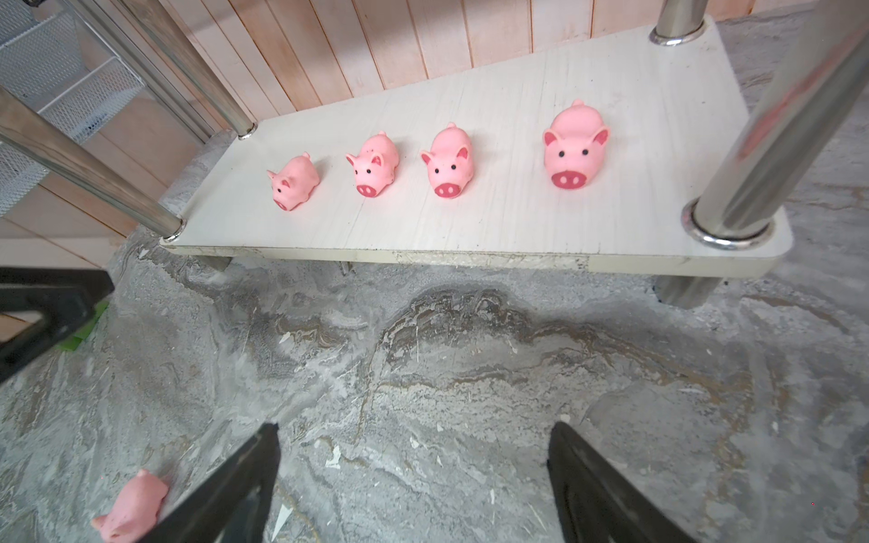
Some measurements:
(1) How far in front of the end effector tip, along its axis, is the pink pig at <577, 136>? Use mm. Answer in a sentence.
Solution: Ignoring sideways offset, the pink pig at <577, 136> is ahead of the fingertips along the tool axis by 121 mm.
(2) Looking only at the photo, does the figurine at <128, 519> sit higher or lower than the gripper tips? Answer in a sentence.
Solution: In the photo, the figurine at <128, 519> appears lower than the gripper tips.
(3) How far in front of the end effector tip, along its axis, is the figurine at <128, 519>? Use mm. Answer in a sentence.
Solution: Ignoring sideways offset, the figurine at <128, 519> is ahead of the fingertips along the tool axis by 60 mm.
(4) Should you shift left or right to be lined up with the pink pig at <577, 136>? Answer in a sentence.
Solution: Aligning the TCP with the pink pig at <577, 136> requires a shift to the right.
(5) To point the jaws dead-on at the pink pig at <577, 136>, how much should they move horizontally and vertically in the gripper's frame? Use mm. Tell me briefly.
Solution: Move the gripper 89 mm right and 73 mm up.
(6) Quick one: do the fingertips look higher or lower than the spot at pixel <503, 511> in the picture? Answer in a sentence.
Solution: In the picture, the fingertips appear higher than the spot at pixel <503, 511>.
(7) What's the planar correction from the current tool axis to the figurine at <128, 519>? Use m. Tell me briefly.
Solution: You'd move 0.217 m left and 0.172 m down.
